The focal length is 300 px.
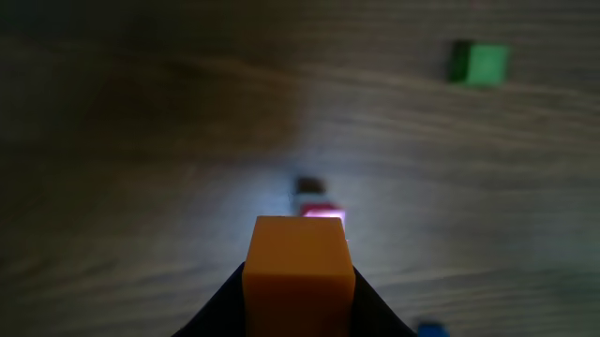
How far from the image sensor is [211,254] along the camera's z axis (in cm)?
24.8

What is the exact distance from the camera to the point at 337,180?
9.78 inches

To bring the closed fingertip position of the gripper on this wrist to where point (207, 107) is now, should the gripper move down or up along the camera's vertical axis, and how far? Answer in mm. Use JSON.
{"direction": "up", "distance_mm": 83}

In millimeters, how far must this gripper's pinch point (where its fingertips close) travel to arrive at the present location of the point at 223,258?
168

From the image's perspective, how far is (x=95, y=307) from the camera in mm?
246

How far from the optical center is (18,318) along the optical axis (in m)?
0.24

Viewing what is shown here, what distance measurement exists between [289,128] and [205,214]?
96 mm

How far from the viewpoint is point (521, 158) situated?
26.2 centimetres

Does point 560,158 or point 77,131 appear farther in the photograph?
point 560,158

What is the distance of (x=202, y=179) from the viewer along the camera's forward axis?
0.781 feet

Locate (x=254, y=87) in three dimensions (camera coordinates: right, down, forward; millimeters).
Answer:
(-31, -62, 231)

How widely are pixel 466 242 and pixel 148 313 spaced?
28.1cm

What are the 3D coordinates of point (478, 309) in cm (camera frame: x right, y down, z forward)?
(17.2, 13.1, 28.1)

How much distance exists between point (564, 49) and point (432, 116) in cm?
12.5

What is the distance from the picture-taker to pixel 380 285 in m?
0.27

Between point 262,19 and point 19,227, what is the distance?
0.24 metres

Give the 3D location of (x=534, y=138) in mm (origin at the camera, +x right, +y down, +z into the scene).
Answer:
(207, -27, 260)

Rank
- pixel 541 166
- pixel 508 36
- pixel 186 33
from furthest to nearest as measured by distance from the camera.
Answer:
pixel 541 166, pixel 508 36, pixel 186 33

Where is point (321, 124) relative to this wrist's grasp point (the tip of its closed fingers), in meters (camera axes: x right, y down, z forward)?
(0.021, -0.072, 0.144)

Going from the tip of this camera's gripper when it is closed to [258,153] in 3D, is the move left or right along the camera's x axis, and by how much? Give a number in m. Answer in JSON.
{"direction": "left", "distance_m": 0.029}

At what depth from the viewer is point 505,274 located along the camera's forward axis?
0.28 m

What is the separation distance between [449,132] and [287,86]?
139mm

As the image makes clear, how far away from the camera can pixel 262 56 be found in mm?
229

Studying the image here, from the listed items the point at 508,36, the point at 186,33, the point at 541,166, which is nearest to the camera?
the point at 186,33

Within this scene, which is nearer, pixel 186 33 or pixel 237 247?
pixel 186 33

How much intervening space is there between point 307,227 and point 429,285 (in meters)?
0.23
